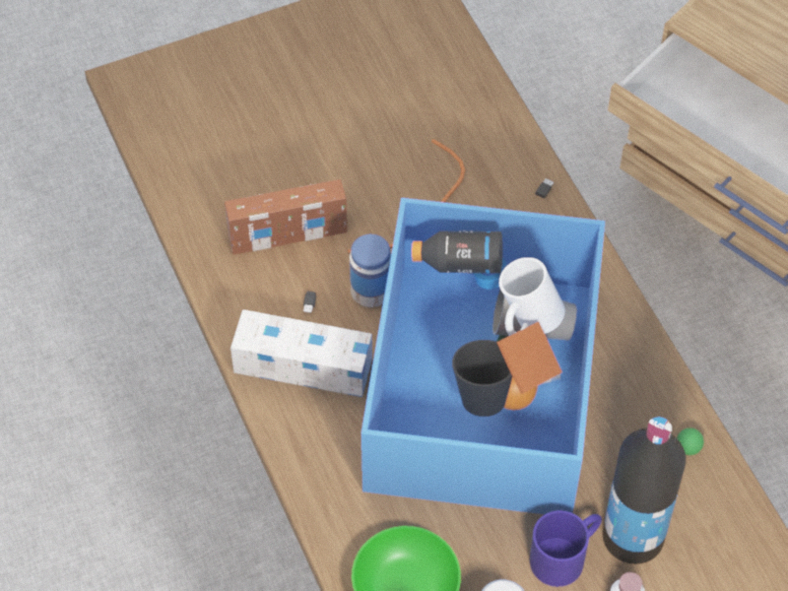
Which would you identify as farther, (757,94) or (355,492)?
(757,94)

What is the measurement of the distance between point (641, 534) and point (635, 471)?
153 millimetres

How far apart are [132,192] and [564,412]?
1350mm

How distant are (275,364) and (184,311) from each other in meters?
0.921

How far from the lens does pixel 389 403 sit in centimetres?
280.6

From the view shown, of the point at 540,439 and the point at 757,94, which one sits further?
the point at 757,94

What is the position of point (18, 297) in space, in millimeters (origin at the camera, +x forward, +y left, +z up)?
(3696, 728, -5)

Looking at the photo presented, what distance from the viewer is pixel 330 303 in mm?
2905

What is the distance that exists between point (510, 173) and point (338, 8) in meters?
0.448

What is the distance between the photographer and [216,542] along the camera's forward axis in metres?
3.411

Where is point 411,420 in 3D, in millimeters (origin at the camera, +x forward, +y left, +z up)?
(2790, -25, -182)

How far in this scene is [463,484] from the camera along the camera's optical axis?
105.02 inches

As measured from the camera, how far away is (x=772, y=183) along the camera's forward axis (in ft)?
11.222

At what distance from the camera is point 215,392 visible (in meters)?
3.581

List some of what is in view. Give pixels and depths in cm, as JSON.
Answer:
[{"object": "ball", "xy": [690, 440], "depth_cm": 273.3}, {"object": "box", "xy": [287, 217], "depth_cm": 290.5}]

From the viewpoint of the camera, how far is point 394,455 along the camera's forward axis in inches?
103.38

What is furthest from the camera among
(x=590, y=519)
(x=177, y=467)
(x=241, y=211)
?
(x=177, y=467)

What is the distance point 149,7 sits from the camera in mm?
4108
